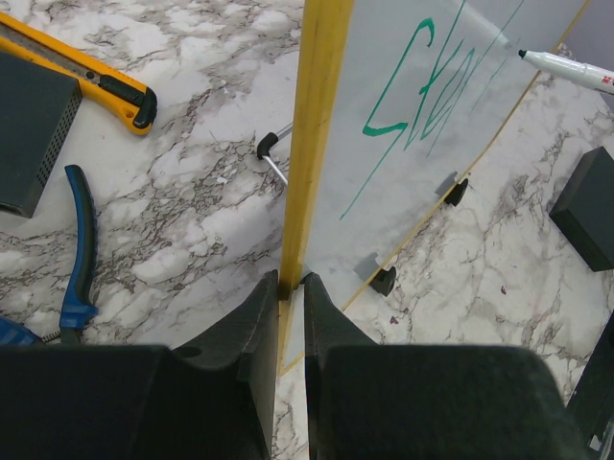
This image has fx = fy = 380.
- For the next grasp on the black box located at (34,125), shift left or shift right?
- Left.
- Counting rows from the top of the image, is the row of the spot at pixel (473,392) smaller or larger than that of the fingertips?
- Larger.
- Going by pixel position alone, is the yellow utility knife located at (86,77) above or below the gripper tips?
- Above.
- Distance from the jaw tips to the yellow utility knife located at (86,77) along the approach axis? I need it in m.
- 0.185 meters.
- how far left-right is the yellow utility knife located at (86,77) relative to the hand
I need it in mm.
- Left 158 millimeters.
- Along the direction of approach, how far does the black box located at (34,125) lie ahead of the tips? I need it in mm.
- 132 millimeters.
